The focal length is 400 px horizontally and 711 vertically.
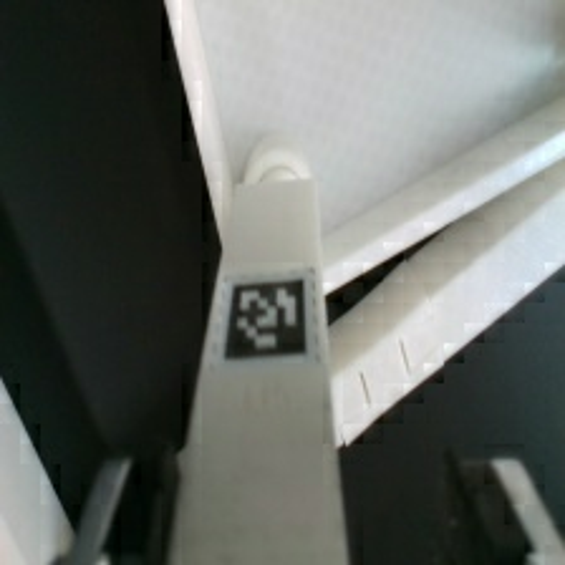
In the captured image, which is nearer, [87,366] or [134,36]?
[134,36]

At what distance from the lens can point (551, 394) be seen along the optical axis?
0.747 feet

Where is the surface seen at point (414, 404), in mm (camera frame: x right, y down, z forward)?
(72, 40, 223)

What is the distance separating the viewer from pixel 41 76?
17.9 cm

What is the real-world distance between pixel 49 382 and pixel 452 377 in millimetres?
215

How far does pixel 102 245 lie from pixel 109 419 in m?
0.055

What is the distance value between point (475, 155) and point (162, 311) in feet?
0.528

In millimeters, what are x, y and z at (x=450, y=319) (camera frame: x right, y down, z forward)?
(75, 11, 182)

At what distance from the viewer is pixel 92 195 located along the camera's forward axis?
190 millimetres

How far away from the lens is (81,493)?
0.220 m

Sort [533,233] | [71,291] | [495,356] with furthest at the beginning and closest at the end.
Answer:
[495,356]
[71,291]
[533,233]

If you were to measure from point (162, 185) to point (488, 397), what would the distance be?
0.614ft

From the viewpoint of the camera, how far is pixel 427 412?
225 mm

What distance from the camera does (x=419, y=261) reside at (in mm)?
187

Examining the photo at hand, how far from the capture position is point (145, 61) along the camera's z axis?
180mm

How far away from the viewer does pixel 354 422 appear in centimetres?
18.9

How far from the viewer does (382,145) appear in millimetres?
192

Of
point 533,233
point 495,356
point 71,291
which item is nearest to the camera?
point 533,233

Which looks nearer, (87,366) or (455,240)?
(455,240)

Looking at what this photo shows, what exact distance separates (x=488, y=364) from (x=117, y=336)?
0.653 ft

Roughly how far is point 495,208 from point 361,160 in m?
0.061

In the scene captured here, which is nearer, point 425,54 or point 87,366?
point 425,54

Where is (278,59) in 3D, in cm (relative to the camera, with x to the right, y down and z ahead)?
(-0.4, -5.6, 18.1)
